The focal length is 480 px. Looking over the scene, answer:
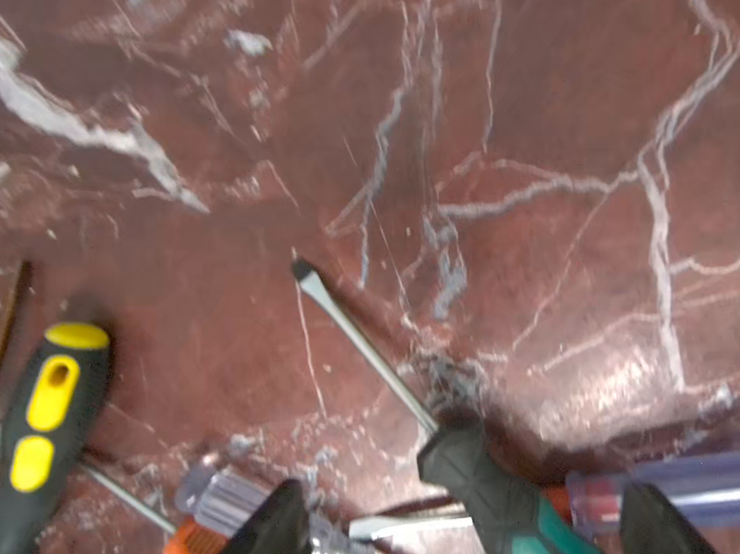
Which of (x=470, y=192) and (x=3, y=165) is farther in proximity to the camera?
(x=3, y=165)

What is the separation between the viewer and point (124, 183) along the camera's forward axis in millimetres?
196

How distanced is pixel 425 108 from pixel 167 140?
96 millimetres

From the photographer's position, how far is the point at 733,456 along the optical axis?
153 millimetres

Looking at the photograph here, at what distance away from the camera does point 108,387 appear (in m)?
0.205

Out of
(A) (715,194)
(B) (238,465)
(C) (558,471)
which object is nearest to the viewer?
(A) (715,194)

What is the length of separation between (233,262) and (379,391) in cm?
7.1

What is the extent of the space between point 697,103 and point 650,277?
61mm

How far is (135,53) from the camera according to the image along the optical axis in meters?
0.188

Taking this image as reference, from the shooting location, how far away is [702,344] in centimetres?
15.9

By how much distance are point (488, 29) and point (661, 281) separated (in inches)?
4.20

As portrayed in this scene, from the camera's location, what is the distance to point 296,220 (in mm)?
184

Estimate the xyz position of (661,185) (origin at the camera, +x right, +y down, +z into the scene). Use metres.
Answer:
(0.106, -0.031, 0.154)

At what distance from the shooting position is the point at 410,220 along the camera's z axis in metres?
0.175

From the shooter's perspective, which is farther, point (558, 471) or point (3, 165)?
point (3, 165)

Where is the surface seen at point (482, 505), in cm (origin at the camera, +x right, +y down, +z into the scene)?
(3.9, 7.1, 16.1)

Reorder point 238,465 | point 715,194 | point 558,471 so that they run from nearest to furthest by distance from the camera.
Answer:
1. point 715,194
2. point 558,471
3. point 238,465

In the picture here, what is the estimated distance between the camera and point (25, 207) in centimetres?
20.5

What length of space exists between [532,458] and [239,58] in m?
0.176

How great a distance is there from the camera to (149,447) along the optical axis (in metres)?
0.210

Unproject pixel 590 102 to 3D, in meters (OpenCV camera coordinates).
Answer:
(0.079, -0.059, 0.156)

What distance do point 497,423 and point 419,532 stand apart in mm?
51

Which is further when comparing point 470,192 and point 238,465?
point 238,465
